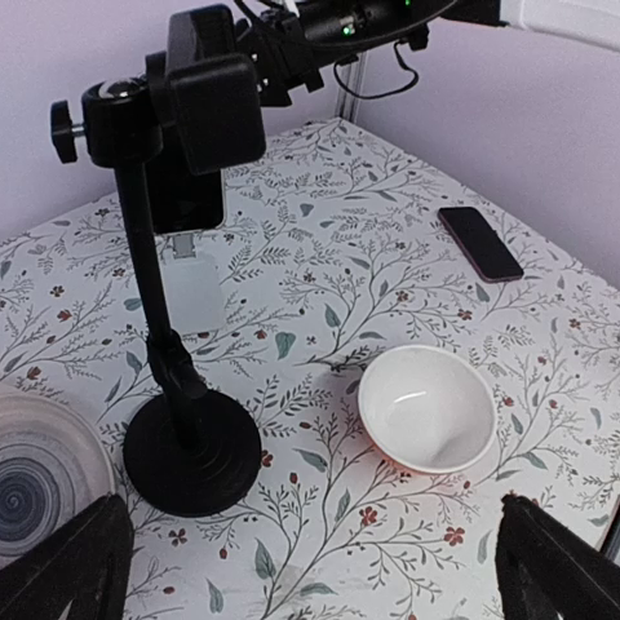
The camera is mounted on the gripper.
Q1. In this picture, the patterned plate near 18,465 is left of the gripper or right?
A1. left

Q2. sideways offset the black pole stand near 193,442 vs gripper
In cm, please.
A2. left: 9.0 cm

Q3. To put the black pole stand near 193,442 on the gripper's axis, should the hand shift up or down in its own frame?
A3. down

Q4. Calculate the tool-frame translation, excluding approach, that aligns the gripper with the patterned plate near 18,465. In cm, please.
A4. left: 24.0 cm / down: 15.6 cm

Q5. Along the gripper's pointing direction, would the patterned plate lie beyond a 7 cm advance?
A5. yes

